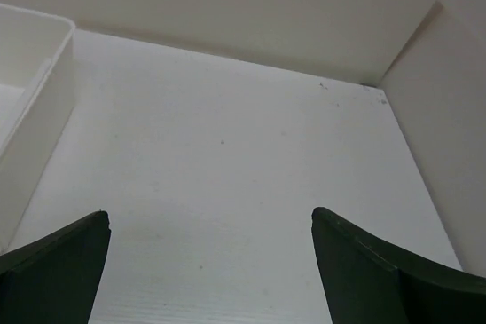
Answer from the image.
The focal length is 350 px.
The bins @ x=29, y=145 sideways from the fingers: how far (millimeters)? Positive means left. 150
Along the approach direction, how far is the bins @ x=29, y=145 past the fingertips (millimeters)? 117
